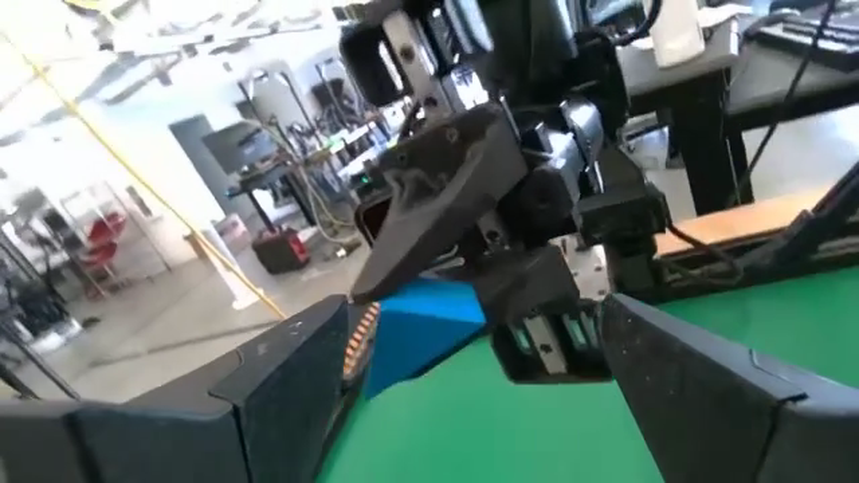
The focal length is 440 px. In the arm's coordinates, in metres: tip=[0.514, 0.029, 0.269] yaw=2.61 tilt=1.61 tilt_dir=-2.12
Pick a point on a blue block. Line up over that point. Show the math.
Blue block: at (419, 322)
Spot straight below the gripper: below the picture
Error right in the picture ≈ -0.014 m
Error up in the picture ≈ 0.004 m
Picture right, in the arm's axes = (cos(yaw), sin(yaw)) = (cos(2.61), sin(2.61)) = (-0.862, 0.507)
Picture up, in the arm's axes = (-sin(yaw), cos(yaw)) = (-0.507, -0.862)
Move = error right × picture right + error up × picture up = -0.014 × (-0.862, 0.507) + 0.004 × (-0.507, -0.862) = (0.010, -0.011) m
New position = tip + move = (0.514, 0.029) + (0.010, -0.011) = (0.524, 0.018) m
Length of the move = √(0.010² + (-0.011)²) = 0.015 m
Lined up before moving (within 0.02 m)? 0.015 < 0.02, so yes
